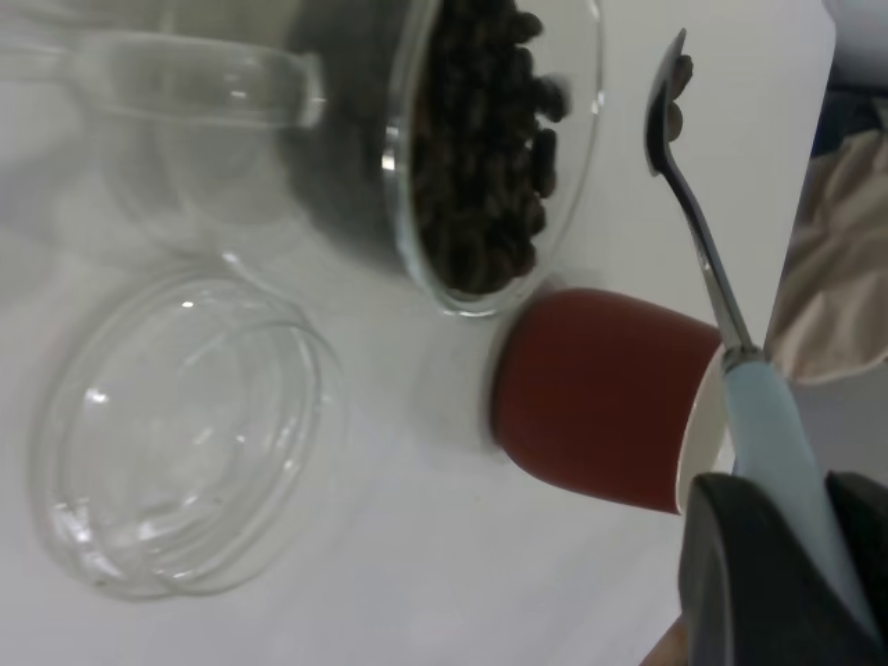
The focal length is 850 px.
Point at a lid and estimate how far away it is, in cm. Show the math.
Pixel: (192, 423)
Opposite edges: (111, 592), (268, 296)
Span in pixels = sqrt((268 - 111)**2 + (592 - 296)**2) = 335 px
Actual span ~ 9.0 cm
Distance = focal length * actual span / span in pixels = 850 * 9.0 / 335 = 22.8 cm
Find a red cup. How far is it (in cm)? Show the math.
Pixel: (608, 405)
Opposite edges: (586, 493), (636, 299)
Span in pixels = sqrt((636 - 586)**2 + (493 - 299)**2) = 200 px
Actual span ~ 8.8 cm
Distance = focal length * actual span / span in pixels = 850 * 8.8 / 200 = 37.4 cm
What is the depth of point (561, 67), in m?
0.365
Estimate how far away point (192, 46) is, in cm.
20.6
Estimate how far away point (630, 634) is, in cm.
70.9
